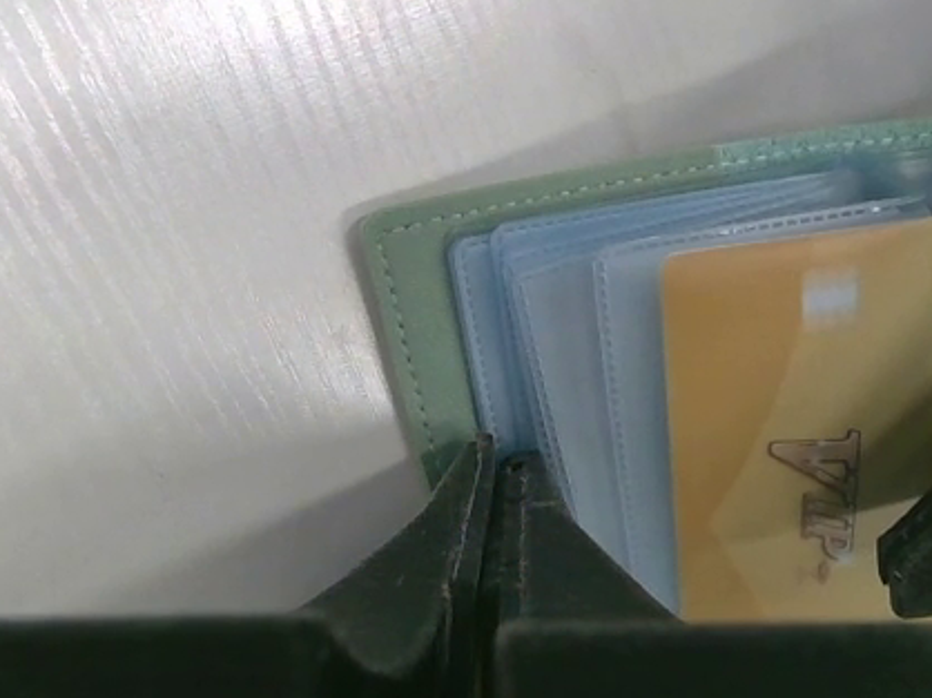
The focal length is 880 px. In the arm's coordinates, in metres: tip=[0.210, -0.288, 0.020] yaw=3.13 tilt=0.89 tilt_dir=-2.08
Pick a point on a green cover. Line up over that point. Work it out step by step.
Green cover: pixel (406, 237)
Spot straight below the gripper: (494, 462)
Gap right in the picture ≈ -0.017 m
Gap up in the picture ≈ 0.040 m
Picture right, in the arm's axes = (cos(yaw), sin(yaw)) = (cos(3.13), sin(3.13)) = (-1.000, 0.012)
Picture up, in the arm's axes = (-sin(yaw), cos(yaw)) = (-0.012, -1.000)
Move = gap right × picture right + gap up × picture up = -0.017 × (-1.000, 0.012) + 0.040 × (-0.012, -1.000) = (0.017, -0.040) m
New position = tip + move = (0.210, -0.288) + (0.017, -0.040) = (0.227, -0.328) m
Length of the move = √(0.017² + (-0.040)²) = 0.043 m
Lined up before moving (within 0.02 m)? 0.043 ≥ 0.02, so no
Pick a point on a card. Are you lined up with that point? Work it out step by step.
Card: pixel (835, 355)
Spot straight below the gripper: (494, 462)
Gap right in the picture ≈ 0.037 m
Gap up in the picture ≈ 0.021 m
Picture right, in the arm's axes = (cos(yaw), sin(yaw)) = (cos(3.13), sin(3.13)) = (-1.000, 0.012)
Picture up, in the arm's axes = (-sin(yaw), cos(yaw)) = (-0.012, -1.000)
Move = gap right × picture right + gap up × picture up = 0.037 × (-1.000, 0.012) + 0.021 × (-0.012, -1.000) = (-0.037, -0.021) m
New position = tip + move = (0.210, -0.288) + (-0.037, -0.021) = (0.173, -0.309) m
Length of the move = √((-0.037)² + (-0.021)²) = 0.043 m
Lined up (within 0.02 m)? 0.043 ≥ 0.02, so no
